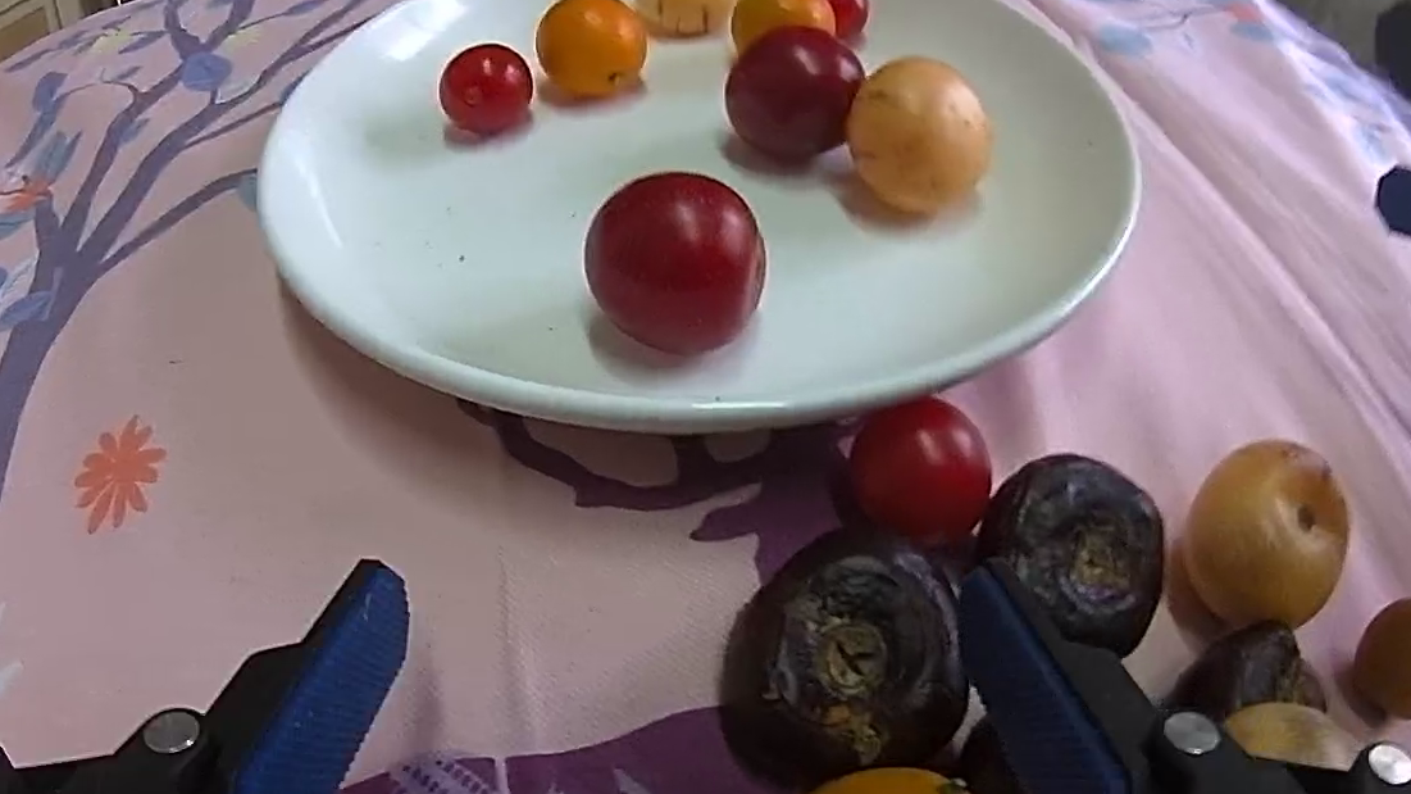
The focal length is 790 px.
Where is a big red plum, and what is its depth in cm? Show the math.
Position in the image: (673, 262)
Opposite edges: (675, 172), (675, 357)
Size in the image = 357 - 172 = 185 px
True size ≈ 3.9 cm
Distance = focal length · true size / size in the image = 790 · 3.9 / 185 = 16.7 cm
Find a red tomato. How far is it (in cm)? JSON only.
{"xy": [919, 466], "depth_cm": 14.2}
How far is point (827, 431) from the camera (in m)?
0.174
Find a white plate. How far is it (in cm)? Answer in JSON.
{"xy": [386, 236], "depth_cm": 20.9}
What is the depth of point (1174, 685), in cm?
12.9
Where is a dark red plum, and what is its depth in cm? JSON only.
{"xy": [793, 89], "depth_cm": 20.5}
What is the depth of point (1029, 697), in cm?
8.3
